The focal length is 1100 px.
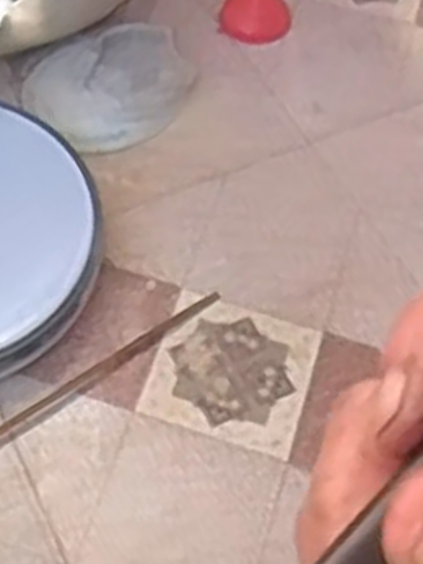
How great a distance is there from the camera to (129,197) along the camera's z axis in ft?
5.40

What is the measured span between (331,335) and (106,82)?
1.826 feet

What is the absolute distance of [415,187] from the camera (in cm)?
175.3

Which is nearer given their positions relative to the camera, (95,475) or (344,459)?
(344,459)

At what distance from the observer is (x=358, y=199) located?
172.5cm

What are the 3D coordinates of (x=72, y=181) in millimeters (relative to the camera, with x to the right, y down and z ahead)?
(-201, -146, 1584)

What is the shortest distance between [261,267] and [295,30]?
520mm

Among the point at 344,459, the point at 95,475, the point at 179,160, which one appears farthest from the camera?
the point at 179,160

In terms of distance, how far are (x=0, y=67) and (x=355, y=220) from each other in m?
0.65

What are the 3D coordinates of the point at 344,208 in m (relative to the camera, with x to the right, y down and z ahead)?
(0.202, -0.114, 1.713)

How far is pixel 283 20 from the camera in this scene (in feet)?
6.28

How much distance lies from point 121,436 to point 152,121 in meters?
0.55

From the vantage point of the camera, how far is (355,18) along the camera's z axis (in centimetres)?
196.1

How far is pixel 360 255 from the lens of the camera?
1657mm

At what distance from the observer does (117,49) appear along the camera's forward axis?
1811mm

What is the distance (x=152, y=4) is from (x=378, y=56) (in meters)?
0.42

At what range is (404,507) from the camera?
16.9 centimetres

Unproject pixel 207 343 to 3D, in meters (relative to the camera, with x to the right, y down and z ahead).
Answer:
(-0.007, 0.083, 1.523)

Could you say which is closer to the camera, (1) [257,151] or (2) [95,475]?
(2) [95,475]

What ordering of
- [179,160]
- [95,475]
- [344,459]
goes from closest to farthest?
[344,459], [95,475], [179,160]

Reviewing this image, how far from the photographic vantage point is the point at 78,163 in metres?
1.60

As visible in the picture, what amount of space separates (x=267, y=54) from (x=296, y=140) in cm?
19.9
